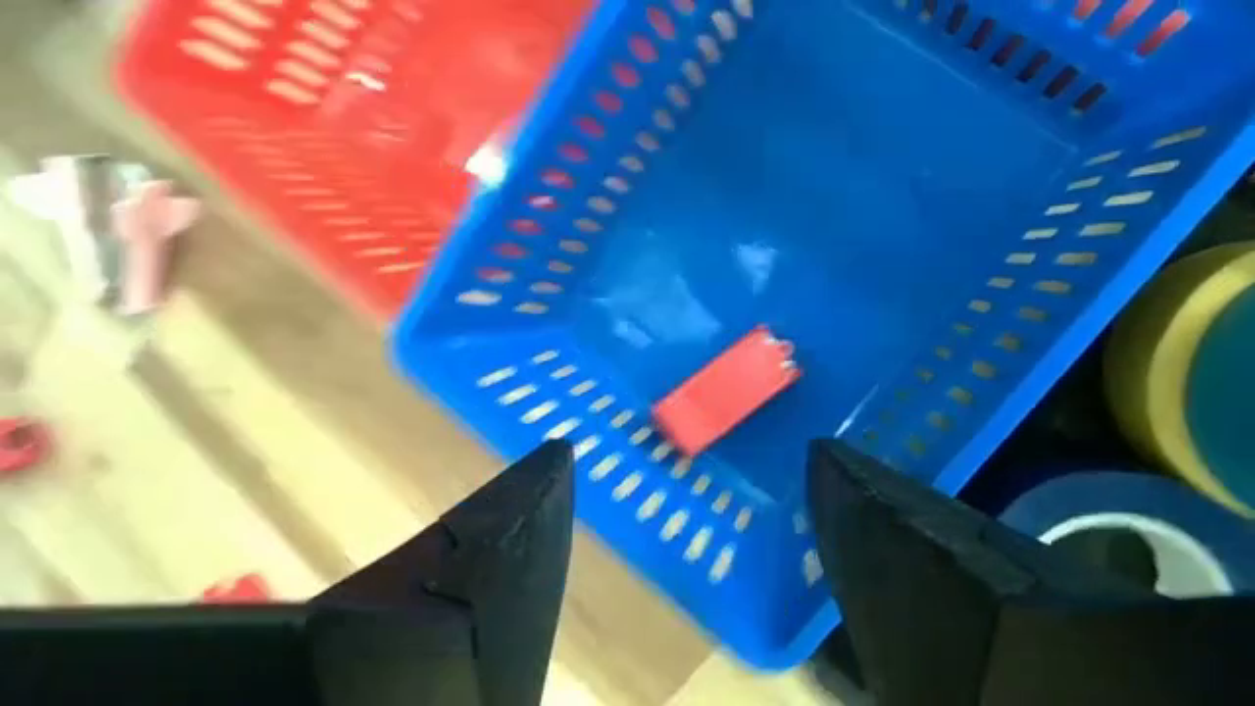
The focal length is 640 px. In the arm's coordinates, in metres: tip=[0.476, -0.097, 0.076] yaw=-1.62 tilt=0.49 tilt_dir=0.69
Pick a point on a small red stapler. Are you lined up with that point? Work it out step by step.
Small red stapler: at (724, 389)
Where the gripper would land: (764, 418)
Error right in the picture ≈ -0.007 m
Error up in the picture ≈ 0.010 m
Picture right, in the arm's axes = (cos(yaw), sin(yaw)) = (cos(-1.62), sin(-1.62)) = (-0.049, -0.999)
Picture up, in the arm's axes = (-sin(yaw), cos(yaw)) = (0.999, -0.049)
Move = error right * picture right + error up * picture up = -0.007 * (-0.049, -0.999) + 0.010 * (0.999, -0.049) = (0.010, 0.007) m
Goal = tip + move = (0.476, -0.097) + (0.010, 0.007) = (0.486, -0.090) m
Length of the move = sqrt(0.010^2 + 0.007^2) = 0.012 m
Lined up (within 0.02 m)? 0.012 < 0.02, so yes
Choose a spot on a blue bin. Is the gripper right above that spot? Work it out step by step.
Blue bin: at (942, 216)
Where the gripper would land: (764, 418)
Error right in the picture ≈ 0.044 m
Error up in the picture ≈ 0.053 m
Picture right, in the arm's axes = (cos(yaw), sin(yaw)) = (cos(-1.62), sin(-1.62)) = (-0.049, -0.999)
Picture up, in the arm's axes = (-sin(yaw), cos(yaw)) = (0.999, -0.049)
Move = error right * picture right + error up * picture up = 0.044 * (-0.049, -0.999) + 0.053 * (0.999, -0.049) = (0.051, -0.047) m
Goal = tip + move = (0.476, -0.097) + (0.051, -0.047) = (0.527, -0.144) m
Length of the move = sqrt(0.051^2 + (-0.047)^2) = 0.069 m
Lined up (within 0.02 m)? 0.069 >= 0.02, so no
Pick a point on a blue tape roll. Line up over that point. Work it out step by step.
Blue tape roll: at (1108, 540)
Where the gripper would land: (764, 418)
Error right in the picture ≈ 0.079 m
Error up in the picture ≈ -0.024 m
Picture right, in the arm's axes = (cos(yaw), sin(yaw)) = (cos(-1.62), sin(-1.62)) = (-0.049, -0.999)
Picture up, in the arm's axes = (-sin(yaw), cos(yaw)) = (0.999, -0.049)
Move = error right * picture right + error up * picture up = 0.079 * (-0.049, -0.999) + (-0.024) * (0.999, -0.049) = (-0.028, -0.078) m
Goal = tip + move = (0.476, -0.097) + (-0.028, -0.078) = (0.448, -0.175) m
Length of the move = sqrt((-0.028)^2 + (-0.078)^2) = 0.083 m
Lined up to begin with (within 0.02 m)? 0.083 >= 0.02, so no
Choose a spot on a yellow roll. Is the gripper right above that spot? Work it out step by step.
Yellow roll: at (1191, 340)
Where the gripper would land: (764, 418)
Error right in the picture ≈ 0.090 m
Error up in the picture ≈ 0.021 m
Picture right, in the arm's axes = (cos(yaw), sin(yaw)) = (cos(-1.62), sin(-1.62)) = (-0.049, -0.999)
Picture up, in the arm's axes = (-sin(yaw), cos(yaw)) = (0.999, -0.049)
Move = error right * picture right + error up * picture up = 0.090 * (-0.049, -0.999) + 0.021 * (0.999, -0.049) = (0.017, -0.091) m
Goal = tip + move = (0.476, -0.097) + (0.017, -0.091) = (0.493, -0.188) m
Length of the move = sqrt(0.017^2 + (-0.091)^2) = 0.093 m
Lined up (within 0.02 m)? 0.093 >= 0.02, so no
